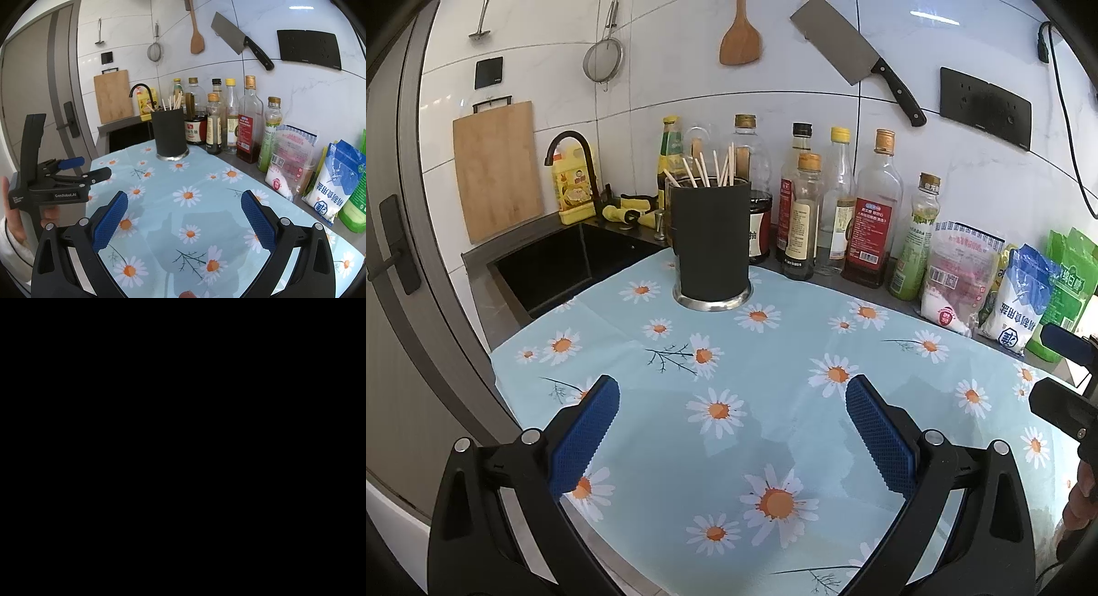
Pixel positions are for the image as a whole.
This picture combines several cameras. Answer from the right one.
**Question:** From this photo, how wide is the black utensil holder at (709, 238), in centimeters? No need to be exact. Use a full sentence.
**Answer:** The estimated width of the black utensil holder at (709, 238) is 10 cm.

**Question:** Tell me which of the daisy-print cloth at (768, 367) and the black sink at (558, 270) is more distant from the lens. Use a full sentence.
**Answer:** Between the daisy-print cloth at (768, 367) and the black sink at (558, 270), the object deeper in the scene is the black sink.

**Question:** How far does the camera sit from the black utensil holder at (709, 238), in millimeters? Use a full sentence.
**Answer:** The black utensil holder at (709, 238) appears at a camera distance of 333 mm.

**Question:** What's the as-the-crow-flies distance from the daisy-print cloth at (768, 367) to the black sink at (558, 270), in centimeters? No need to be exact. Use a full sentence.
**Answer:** Going straight from the daisy-print cloth at (768, 367) to the black sink at (558, 270) covers 72 cm.

